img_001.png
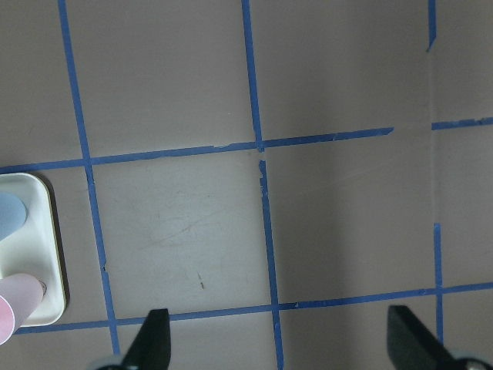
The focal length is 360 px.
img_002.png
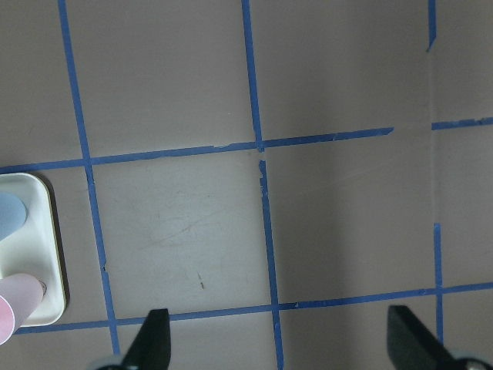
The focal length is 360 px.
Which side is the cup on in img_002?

left

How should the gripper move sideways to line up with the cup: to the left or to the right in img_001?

left

